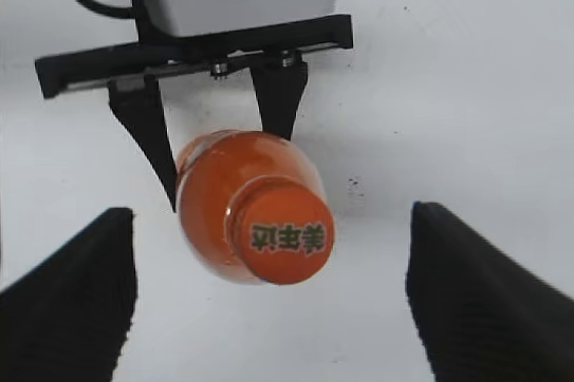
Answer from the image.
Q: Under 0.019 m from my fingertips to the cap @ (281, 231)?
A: No
